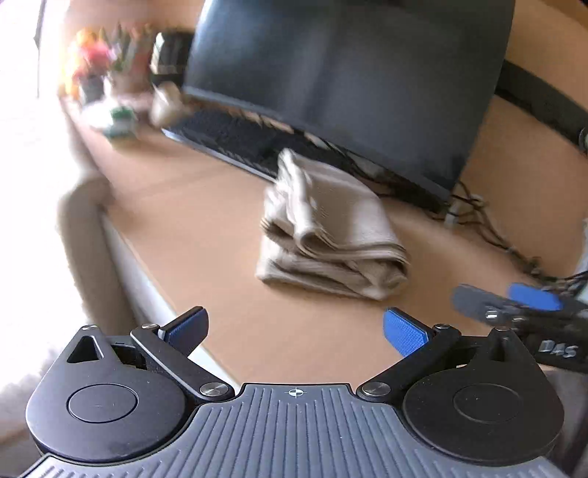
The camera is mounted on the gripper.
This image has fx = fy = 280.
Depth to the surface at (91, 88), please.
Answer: 728 millimeters
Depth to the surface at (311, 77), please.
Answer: 450 millimeters
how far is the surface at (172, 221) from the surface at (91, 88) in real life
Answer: 946 millimeters
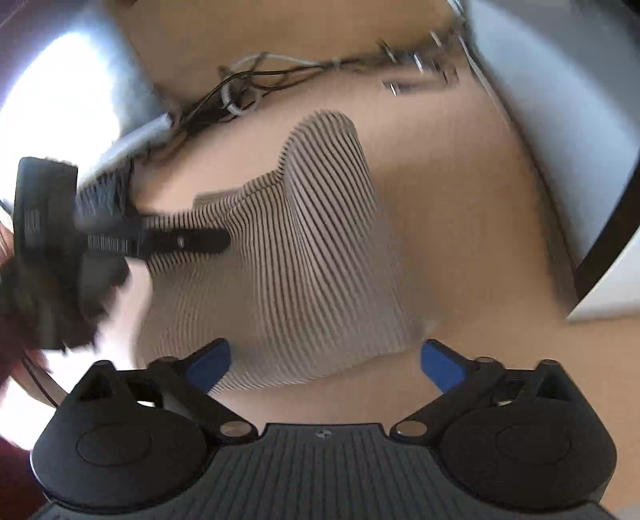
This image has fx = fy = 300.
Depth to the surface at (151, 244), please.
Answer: 173 millimeters
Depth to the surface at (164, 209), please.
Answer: 353 millimeters
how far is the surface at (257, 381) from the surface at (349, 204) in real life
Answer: 108 millimeters
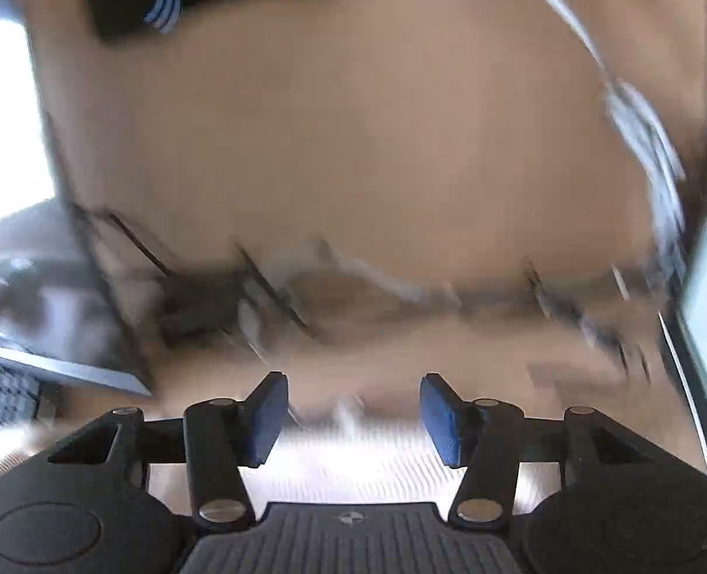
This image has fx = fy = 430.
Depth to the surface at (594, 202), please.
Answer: 312 millimeters
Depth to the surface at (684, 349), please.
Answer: 254 millimeters
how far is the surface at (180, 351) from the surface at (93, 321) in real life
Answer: 182 millimeters
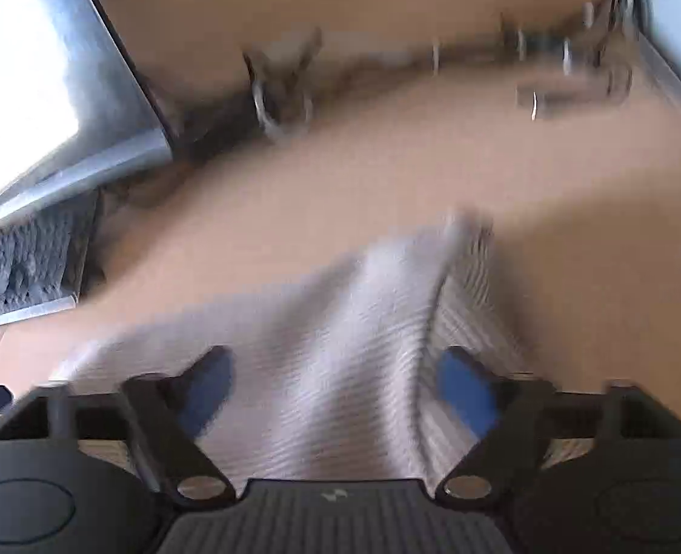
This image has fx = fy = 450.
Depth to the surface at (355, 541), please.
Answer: 47 millimeters
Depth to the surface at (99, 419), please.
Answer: 77 millimeters
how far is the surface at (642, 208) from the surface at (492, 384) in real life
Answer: 184 millimeters
